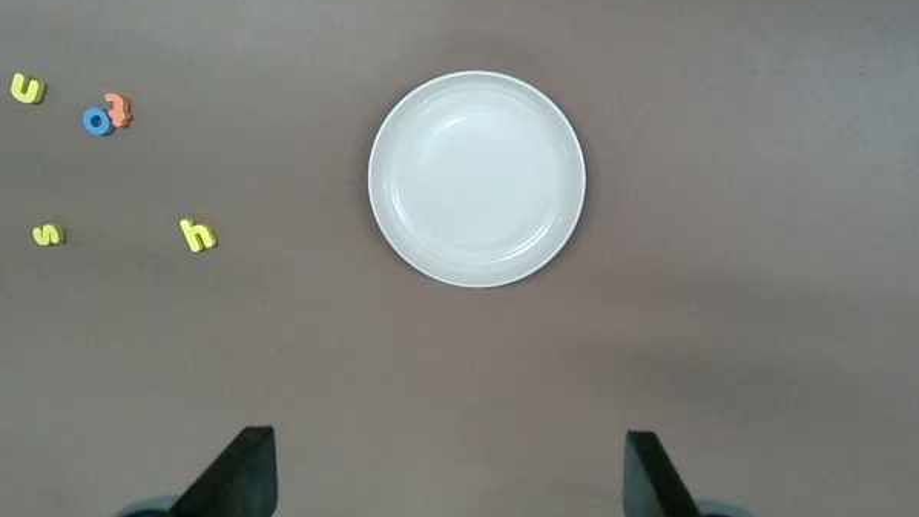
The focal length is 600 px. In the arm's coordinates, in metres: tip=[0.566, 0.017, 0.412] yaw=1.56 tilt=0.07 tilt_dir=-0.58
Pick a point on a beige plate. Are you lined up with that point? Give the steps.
Beige plate: pixel (477, 178)
Where the gripper would land: (494, 217)
Error right in the image: about -0.015 m
Error up in the image: about 0.037 m
Image right, in the arm's axes = (cos(yaw), sin(yaw)) = (cos(1.56), sin(1.56)) = (0.011, 1.000)
Image up, in the arm's axes = (-sin(yaw), cos(yaw)) = (-1.000, 0.011)
Move = error right * image right + error up * image up = -0.015 * (0.011, 1.000) + 0.037 * (-1.000, 0.011) = (-0.037, -0.015) m
New position = tip + move = (0.566, 0.017) + (-0.037, -0.015) = (0.529, 0.002) m
Length of the move = sqrt((-0.037)^2 + (-0.015)^2) = 0.040 m
Lined up (within 0.02 m)? 0.040 >= 0.02, so no
